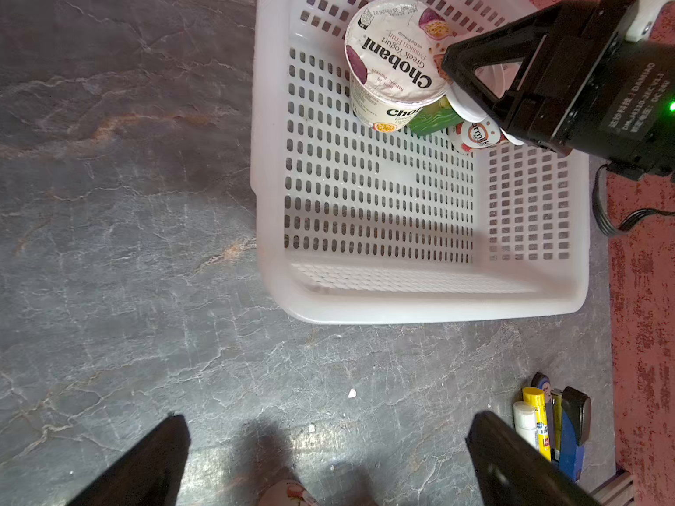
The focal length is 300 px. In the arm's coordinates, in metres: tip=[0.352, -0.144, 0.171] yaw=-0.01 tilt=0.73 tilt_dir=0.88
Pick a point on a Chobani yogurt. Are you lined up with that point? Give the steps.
Chobani yogurt: at (394, 59)
Where the gripper would land if lowered straight down: (230, 342)
Offset right in the picture ≈ 0.113 m
Offset up in the picture ≈ 0.216 m
Picture right, in the arm's axes = (cos(yaw), sin(yaw)) = (cos(-0.01), sin(-0.01)) = (1.000, -0.010)
Picture up, in the arm's axes = (-sin(yaw), cos(yaw)) = (0.010, 1.000)
Move = offset right × picture right + offset up × picture up = 0.113 × (1.000, -0.010) + 0.216 × (0.010, 1.000) = (0.115, 0.215) m
Goal = tip + move = (0.352, -0.144) + (0.115, 0.215) = (0.467, 0.071) m
Distance to move = √(0.115² + 0.215²) = 0.244 m
Lined up (within 0.02 m)? 0.244 ≥ 0.02, so no
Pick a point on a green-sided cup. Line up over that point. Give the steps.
Green-sided cup: at (435, 120)
Where the gripper would land if lowered straight down: (230, 342)
Offset right in the picture ≈ 0.183 m
Offset up in the picture ≈ 0.194 m
Picture right, in the arm's axes = (cos(yaw), sin(yaw)) = (cos(-0.01), sin(-0.01)) = (1.000, -0.010)
Picture up, in the arm's axes = (-sin(yaw), cos(yaw)) = (0.010, 1.000)
Move = offset right × picture right + offset up × picture up = 0.183 × (1.000, -0.010) + 0.194 × (0.010, 1.000) = (0.185, 0.192) m
Goal = tip + move = (0.352, -0.144) + (0.185, 0.192) = (0.537, 0.048) m
Distance to move = √(0.185² + 0.192²) = 0.267 m
Lined up already (within 0.02 m)? 0.267 ≥ 0.02, so no
